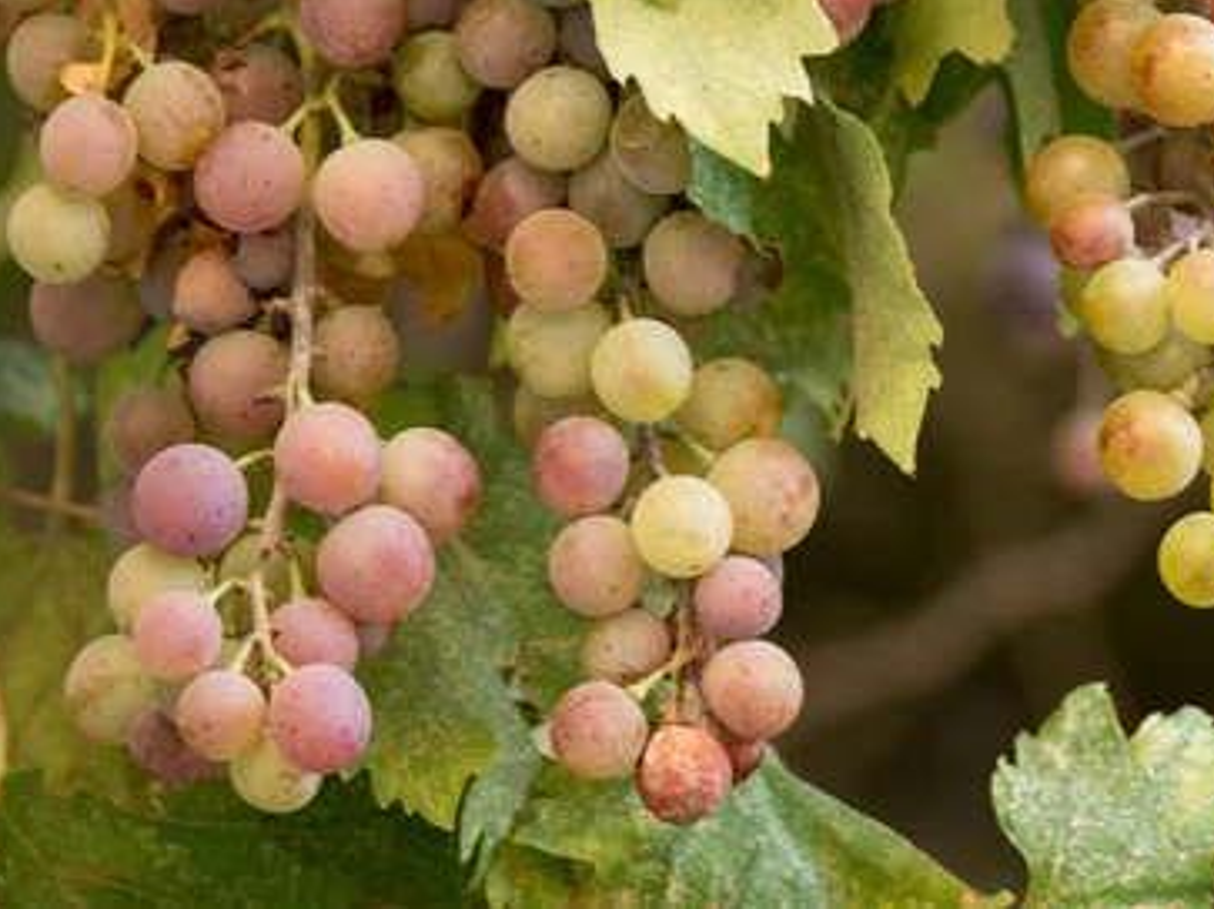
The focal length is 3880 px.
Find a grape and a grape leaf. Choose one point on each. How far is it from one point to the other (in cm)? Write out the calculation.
Grape: at (376, 563), depth ≈ 52.3 cm
Grape leaf: at (469, 639), depth ≈ 58.9 cm
Offset in the image plane ≈ 1.9 cm
Depth offset = 58.9 - 52.3 = 6.6 cm
Straight-line distance = sqrt(offset in the image plane^2 + depth offset^2) = sqrt(1.9^2 + 6.6^2) = 6.9 cm
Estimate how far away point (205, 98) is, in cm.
54.2
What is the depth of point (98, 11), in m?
0.567
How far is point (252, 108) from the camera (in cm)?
55.1
